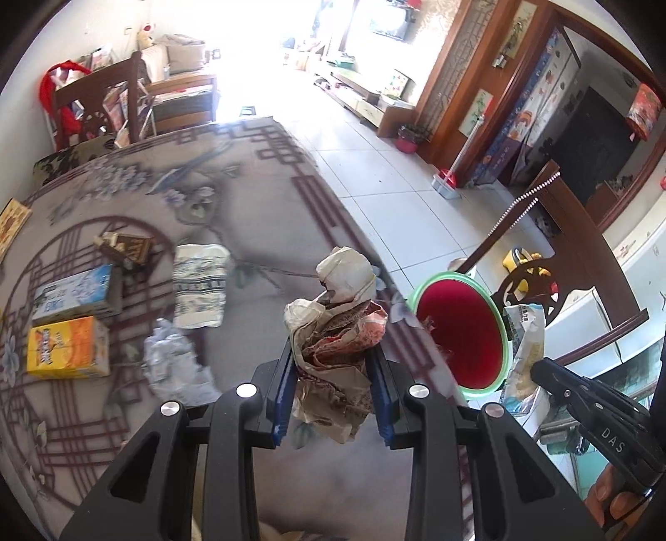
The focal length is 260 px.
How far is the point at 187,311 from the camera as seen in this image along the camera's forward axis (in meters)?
0.198

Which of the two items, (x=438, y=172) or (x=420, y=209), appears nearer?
(x=420, y=209)

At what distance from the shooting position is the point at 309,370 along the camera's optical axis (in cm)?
9.4

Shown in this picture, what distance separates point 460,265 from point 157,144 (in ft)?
2.621

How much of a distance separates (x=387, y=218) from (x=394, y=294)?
4.350ft

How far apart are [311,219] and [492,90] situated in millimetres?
2164

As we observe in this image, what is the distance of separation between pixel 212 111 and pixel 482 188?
104.43 inches

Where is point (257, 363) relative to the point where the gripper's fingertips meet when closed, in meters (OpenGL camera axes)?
(-0.075, -0.047, -0.106)

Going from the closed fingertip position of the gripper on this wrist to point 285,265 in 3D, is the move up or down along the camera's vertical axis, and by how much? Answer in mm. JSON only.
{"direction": "up", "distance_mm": 54}

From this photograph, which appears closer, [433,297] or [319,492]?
[319,492]

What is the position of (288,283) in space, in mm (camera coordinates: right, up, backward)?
(-52, -3, -293)

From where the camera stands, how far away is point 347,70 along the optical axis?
254.8 centimetres

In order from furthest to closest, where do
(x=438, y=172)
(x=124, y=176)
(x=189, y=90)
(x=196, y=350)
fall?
(x=438, y=172) → (x=189, y=90) → (x=124, y=176) → (x=196, y=350)

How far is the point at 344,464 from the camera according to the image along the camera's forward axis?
0.200 m

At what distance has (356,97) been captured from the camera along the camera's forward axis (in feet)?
7.422

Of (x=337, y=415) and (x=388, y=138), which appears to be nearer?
(x=337, y=415)

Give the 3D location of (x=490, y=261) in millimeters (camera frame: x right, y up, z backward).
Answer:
(1134, 140, -1599)

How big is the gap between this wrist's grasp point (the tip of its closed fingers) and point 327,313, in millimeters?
38

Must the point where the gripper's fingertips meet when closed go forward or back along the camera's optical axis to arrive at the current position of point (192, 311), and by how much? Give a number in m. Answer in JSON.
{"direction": "forward", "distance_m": 0.069}

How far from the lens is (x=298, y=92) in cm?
260.6

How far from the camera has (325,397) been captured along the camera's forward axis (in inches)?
4.07

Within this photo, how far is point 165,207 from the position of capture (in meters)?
0.311

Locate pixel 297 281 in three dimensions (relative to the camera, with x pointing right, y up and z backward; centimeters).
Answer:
(-4.2, 0.0, -29.7)

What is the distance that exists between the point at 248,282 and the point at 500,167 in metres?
2.909

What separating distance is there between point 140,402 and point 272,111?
270.2 cm

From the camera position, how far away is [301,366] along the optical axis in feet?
0.311

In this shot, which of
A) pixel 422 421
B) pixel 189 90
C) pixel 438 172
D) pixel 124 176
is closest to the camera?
pixel 422 421
